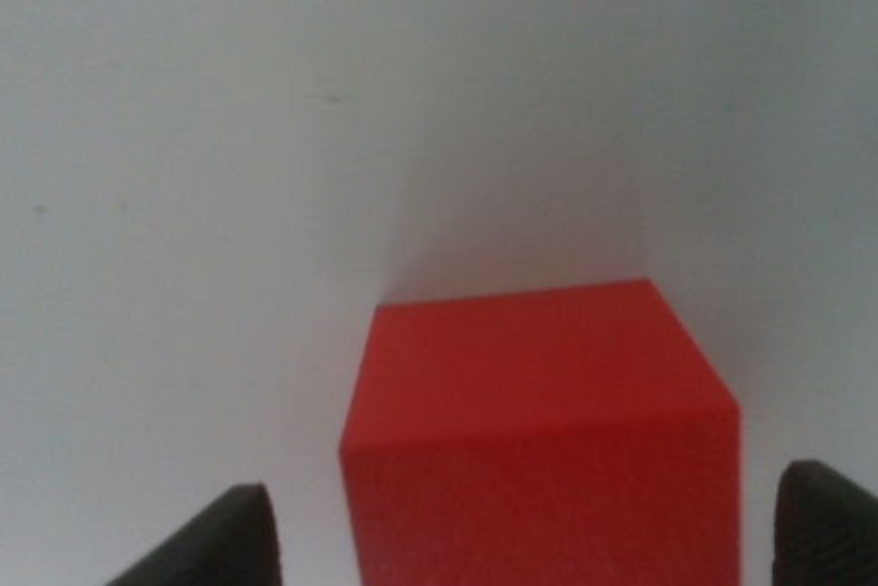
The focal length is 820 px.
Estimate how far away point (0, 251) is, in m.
0.143
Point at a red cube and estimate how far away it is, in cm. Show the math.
Position in the image: (541, 463)
Endpoints: (340, 461), (739, 461)
Apparent size = 739 − 340 = 399 px
True size ≈ 5.2 cm
Distance from the camera = focal length × true size / apparent size = 820 × 5.2 / 399 = 10.7 cm
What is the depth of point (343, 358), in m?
0.152
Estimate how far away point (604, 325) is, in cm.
13.4
